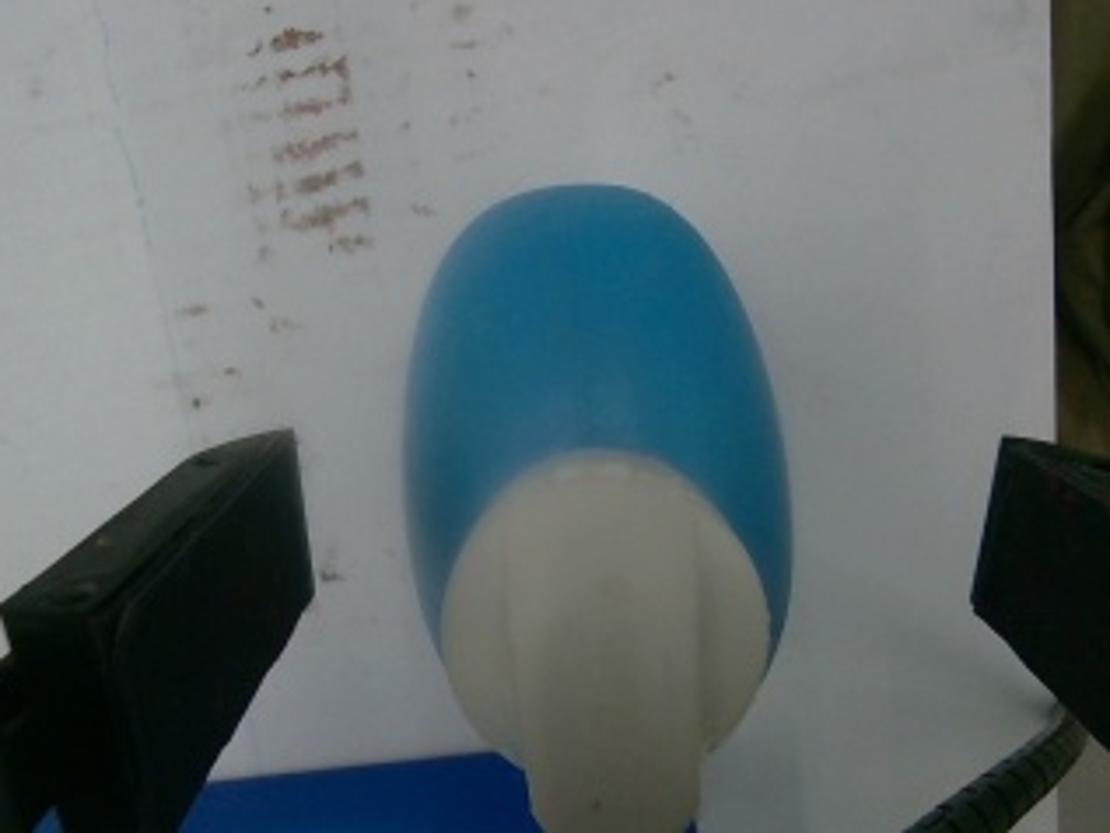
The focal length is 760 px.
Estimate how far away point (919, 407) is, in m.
0.26
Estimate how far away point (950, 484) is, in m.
0.26
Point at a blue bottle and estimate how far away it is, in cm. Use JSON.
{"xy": [597, 456], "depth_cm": 8.0}
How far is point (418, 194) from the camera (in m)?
0.24
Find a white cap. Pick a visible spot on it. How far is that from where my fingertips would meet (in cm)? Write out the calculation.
Where the fingertips would meet: pixel (629, 465), depth ≈ 11.4 cm
White cap: pixel (607, 614), depth ≈ 6.7 cm
Forward = object depth - fingertip depth = 6.7 - 11.4 = -4.7 cm
Right of the fingertips ≈ -0.6 cm
Down from the fingertips ≈ 1.0 cm
Straight-line distance = √(forward² + right² + down²) = √((-4.7)² + (-0.6)² + 1.0²) = 4.8 cm
